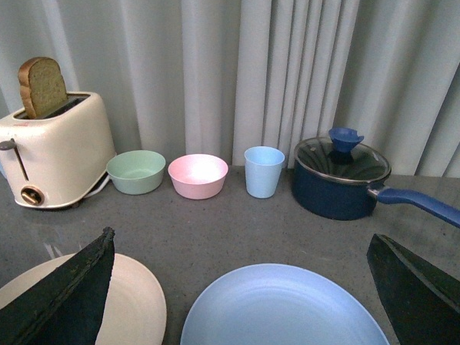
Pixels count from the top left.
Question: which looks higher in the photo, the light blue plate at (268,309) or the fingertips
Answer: the fingertips

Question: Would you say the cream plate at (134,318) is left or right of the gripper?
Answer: left

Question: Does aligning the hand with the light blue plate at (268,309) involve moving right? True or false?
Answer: true

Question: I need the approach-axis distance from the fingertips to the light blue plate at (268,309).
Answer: approximately 17.2 cm

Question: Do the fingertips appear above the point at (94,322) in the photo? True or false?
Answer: true

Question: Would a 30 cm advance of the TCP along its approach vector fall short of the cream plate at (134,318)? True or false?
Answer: false

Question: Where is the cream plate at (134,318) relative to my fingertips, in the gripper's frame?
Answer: 10.5 cm to the left, 26.6 cm down and 15.5 cm forward

